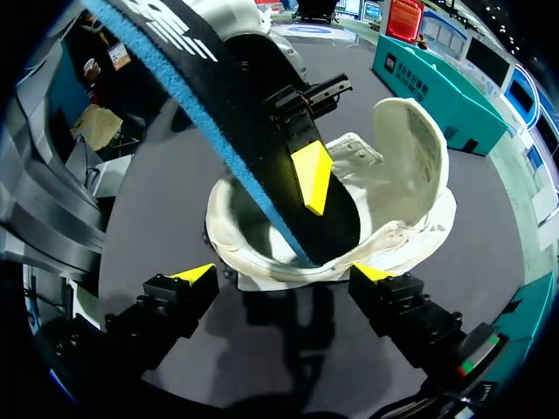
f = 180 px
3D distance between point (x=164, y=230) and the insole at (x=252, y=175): 21.6 cm.
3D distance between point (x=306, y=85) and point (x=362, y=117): 22.5 cm.
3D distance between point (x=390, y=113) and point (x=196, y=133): 31.5 cm.
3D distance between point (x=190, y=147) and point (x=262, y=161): 26.3 cm.
